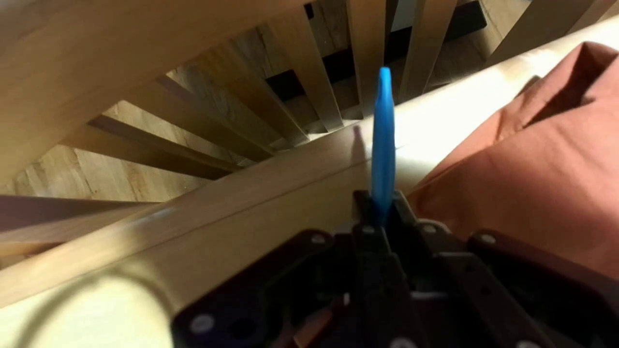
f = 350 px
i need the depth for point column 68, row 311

24.2 centimetres

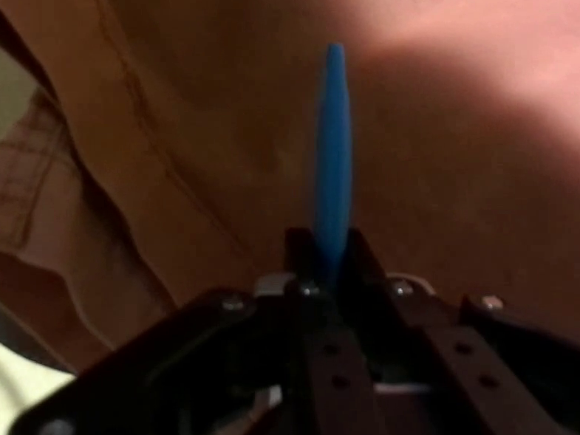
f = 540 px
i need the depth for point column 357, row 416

8.1 centimetres

